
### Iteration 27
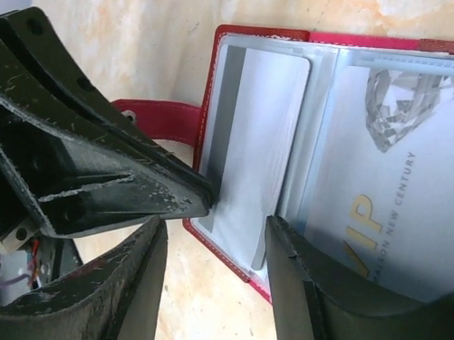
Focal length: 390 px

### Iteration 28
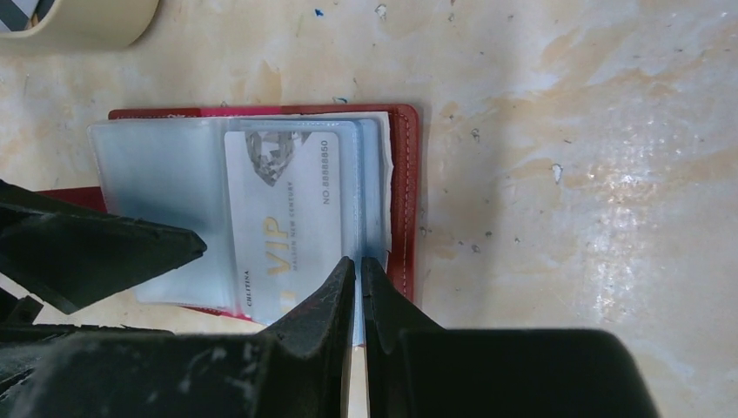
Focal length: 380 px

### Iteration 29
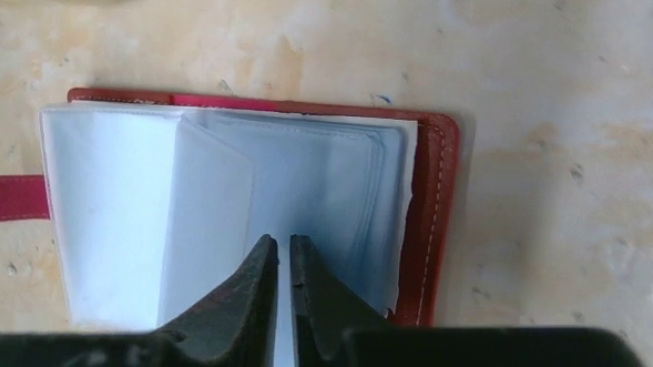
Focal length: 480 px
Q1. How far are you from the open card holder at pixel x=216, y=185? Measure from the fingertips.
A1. Roughly 3.3 cm.

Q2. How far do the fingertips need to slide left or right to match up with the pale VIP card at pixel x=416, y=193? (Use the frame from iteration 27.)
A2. Right 5.5 cm.

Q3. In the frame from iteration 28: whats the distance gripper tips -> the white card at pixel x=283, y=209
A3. Roughly 3.9 cm.

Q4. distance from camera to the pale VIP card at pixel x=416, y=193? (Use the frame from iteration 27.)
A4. Roughly 10.6 cm.

